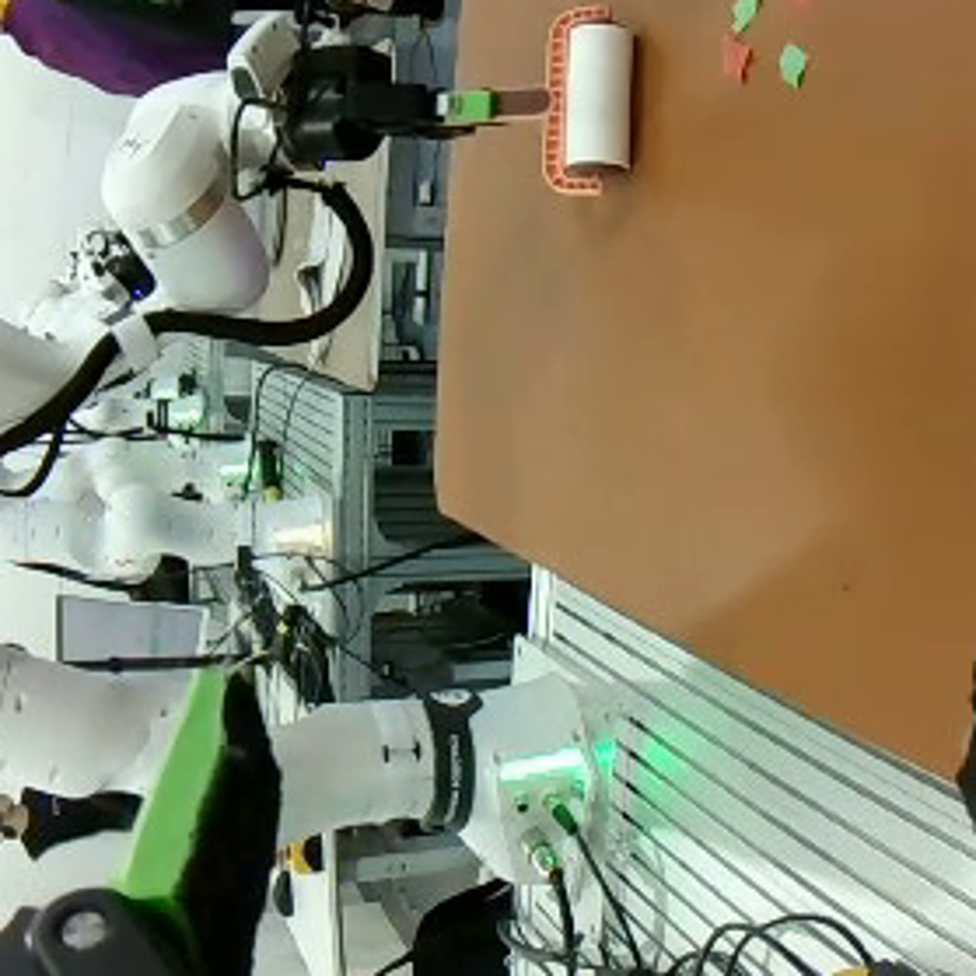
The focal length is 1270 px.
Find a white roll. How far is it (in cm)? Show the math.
Location: (603, 54)
Edge pixels: (596, 169), (602, 23)
Span in the image = sqrt((602 - 596)^2 + (169 - 23)^2) = 146 px
True span ≈ 10.6 cm
Depth = focal length * true span / span in the image = 1270 * 10.6 / 146 = 92.2 cm
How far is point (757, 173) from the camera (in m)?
0.748
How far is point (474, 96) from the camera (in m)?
0.936
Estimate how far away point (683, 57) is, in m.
0.835
